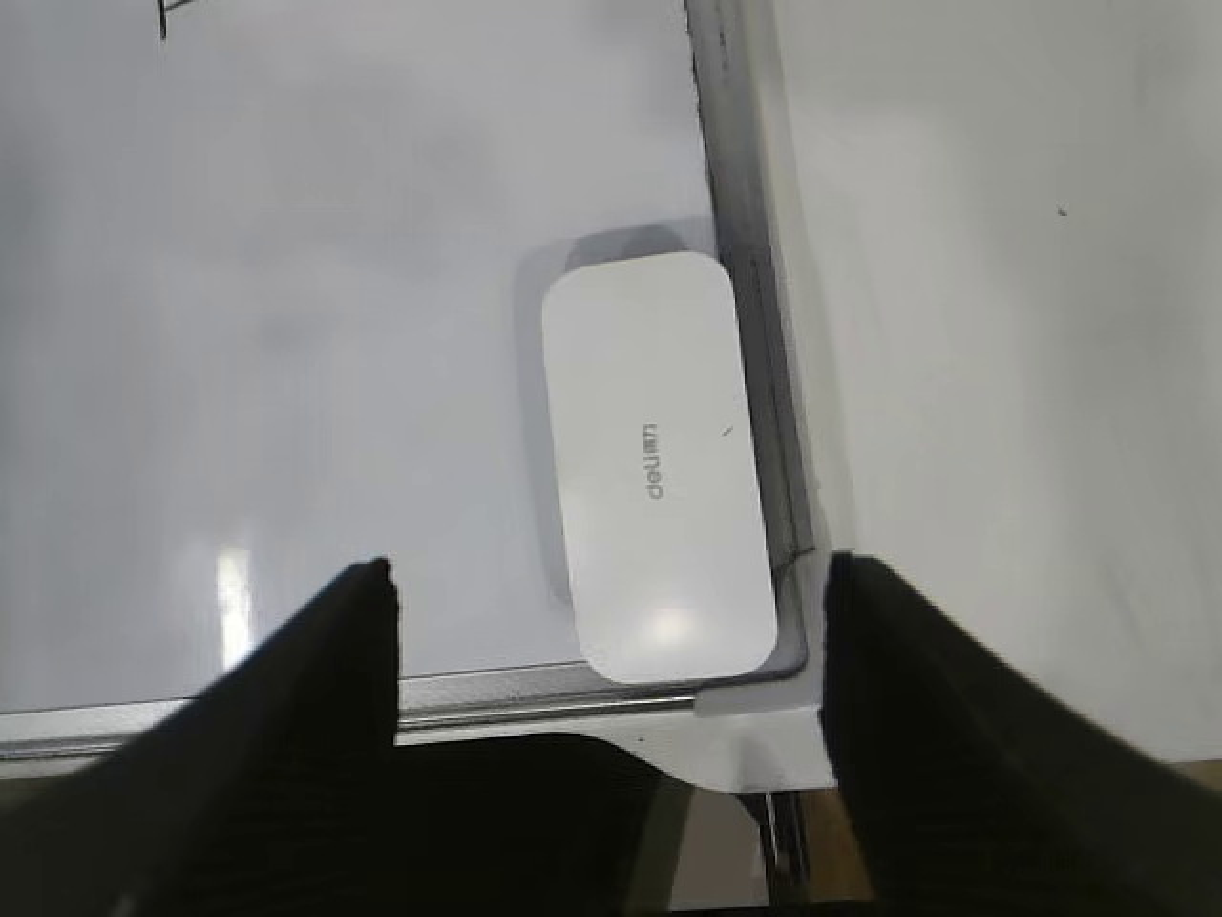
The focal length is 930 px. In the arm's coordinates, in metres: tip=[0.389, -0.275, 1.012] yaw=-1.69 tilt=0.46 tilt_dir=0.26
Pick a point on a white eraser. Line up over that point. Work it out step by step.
White eraser: pixel (657, 465)
Going straight down, the gripper lands at: (695, 507)
Offset right in the picture ≈ -0.011 m
Offset up in the picture ≈ 0.013 m
Picture right, in the arm's axes = (cos(yaw), sin(yaw)) = (cos(-1.69), sin(-1.69)) = (-0.119, -0.993)
Picture up, in the arm's axes = (-sin(yaw), cos(yaw)) = (0.993, -0.119)
Move = offset right × picture right + offset up × picture up = -0.011 × (-0.119, -0.993) + 0.013 × (0.993, -0.119) = (0.014, 0.009) m
Goal = tip + move = (0.389, -0.275) + (0.014, 0.009) = (0.403, -0.266) m
Distance to move = √(0.014² + 0.009²) = 0.017 m
Lined up to begin with (within 0.02 m)? 0.017 < 0.02, so yes
